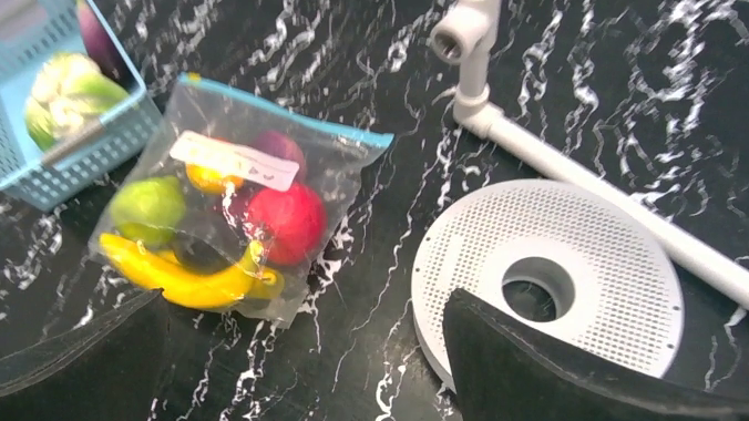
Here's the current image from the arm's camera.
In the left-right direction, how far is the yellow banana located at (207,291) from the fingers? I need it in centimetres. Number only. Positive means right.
-9.2
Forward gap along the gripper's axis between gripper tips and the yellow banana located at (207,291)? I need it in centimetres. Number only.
16.6
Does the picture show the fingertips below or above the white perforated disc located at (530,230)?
below
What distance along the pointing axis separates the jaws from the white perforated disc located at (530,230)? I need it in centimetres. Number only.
17.8
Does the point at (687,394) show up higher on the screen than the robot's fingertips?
no
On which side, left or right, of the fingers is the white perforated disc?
right
